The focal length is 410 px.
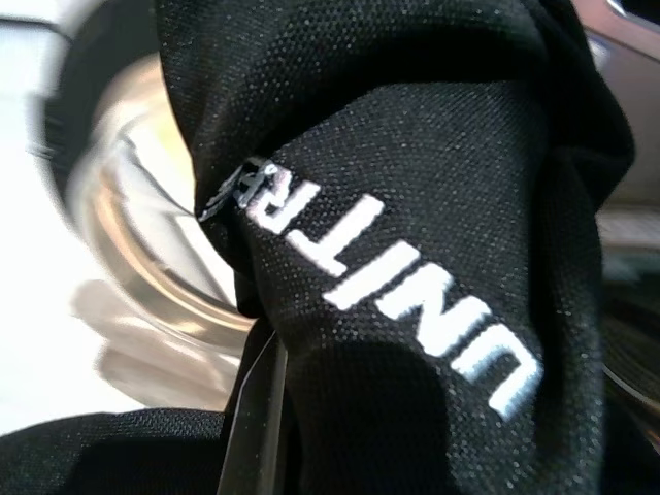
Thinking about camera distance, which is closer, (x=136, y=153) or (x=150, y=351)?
(x=136, y=153)

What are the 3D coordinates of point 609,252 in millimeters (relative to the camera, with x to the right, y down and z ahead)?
(220, -1, 313)

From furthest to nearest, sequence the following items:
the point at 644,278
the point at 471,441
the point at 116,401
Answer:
1. the point at 116,401
2. the point at 644,278
3. the point at 471,441

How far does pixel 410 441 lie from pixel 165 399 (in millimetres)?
673

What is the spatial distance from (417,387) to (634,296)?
337 millimetres

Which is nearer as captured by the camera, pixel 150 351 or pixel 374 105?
pixel 374 105

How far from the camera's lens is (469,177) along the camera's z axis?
0.236 feet

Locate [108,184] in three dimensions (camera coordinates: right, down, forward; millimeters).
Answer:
(-195, -62, 357)

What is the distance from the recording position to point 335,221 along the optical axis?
7.0 centimetres

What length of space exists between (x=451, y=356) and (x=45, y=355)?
0.764 metres

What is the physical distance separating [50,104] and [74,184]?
0.249 ft

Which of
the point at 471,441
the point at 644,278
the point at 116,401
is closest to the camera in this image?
the point at 471,441

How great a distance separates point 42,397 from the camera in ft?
1.965

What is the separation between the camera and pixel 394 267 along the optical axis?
2.64 inches

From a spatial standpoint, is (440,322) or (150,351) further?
(150,351)

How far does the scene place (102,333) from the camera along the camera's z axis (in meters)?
0.701

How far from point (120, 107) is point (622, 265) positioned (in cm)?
42.1

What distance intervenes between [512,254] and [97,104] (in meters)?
0.379

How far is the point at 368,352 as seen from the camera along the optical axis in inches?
2.53

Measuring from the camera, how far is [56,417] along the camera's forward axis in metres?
0.584

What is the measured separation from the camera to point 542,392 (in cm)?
6.6

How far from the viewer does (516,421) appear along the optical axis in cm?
6.4

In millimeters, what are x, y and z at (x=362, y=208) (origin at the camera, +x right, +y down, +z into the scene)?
(6, -8, 69)
